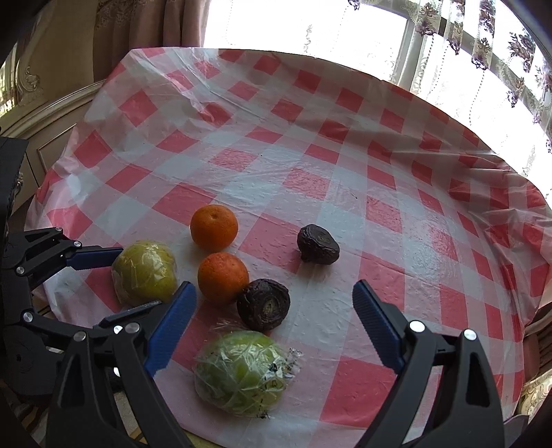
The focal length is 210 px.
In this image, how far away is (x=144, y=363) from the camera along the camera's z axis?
5.1cm

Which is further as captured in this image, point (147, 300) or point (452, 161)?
point (452, 161)

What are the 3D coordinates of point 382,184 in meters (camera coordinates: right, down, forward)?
(0.179, -0.070, 0.317)

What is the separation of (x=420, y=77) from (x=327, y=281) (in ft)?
2.085

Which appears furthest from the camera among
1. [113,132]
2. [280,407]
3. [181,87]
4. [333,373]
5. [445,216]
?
[181,87]

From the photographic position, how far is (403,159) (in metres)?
0.401

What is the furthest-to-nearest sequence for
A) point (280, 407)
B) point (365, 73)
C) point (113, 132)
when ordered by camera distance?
1. point (365, 73)
2. point (113, 132)
3. point (280, 407)

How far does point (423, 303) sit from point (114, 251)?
30.0 cm

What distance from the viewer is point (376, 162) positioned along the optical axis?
14.91 inches

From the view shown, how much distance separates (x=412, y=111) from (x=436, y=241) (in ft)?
1.155

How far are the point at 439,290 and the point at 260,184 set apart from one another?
0.843 feet

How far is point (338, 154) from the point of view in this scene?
14.31 inches

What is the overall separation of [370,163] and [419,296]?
0.905 ft

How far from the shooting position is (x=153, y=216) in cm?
20.1

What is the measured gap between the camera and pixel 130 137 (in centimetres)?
27.4

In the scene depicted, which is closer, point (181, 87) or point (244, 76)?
point (181, 87)

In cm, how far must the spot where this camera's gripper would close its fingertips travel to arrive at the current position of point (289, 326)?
4.4

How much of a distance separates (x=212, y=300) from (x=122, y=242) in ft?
0.388

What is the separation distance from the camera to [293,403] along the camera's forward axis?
0.352 feet

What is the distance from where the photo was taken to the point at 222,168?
27.7cm

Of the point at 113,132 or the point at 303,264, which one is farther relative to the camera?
the point at 113,132

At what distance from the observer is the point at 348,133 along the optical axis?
1.351 ft

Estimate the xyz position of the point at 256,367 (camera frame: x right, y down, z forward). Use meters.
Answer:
(-0.010, 0.075, 0.095)

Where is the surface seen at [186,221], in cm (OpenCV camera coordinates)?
(-9.0, -0.5, 20.3)

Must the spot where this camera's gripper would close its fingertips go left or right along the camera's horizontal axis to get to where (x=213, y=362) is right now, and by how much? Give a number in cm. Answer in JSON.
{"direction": "left", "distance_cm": 3.5}

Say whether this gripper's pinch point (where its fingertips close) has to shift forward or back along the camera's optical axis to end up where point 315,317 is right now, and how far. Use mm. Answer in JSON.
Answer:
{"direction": "forward", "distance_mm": 26}

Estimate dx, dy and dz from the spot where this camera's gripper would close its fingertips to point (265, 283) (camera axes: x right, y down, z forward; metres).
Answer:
(-0.008, 0.001, 0.011)
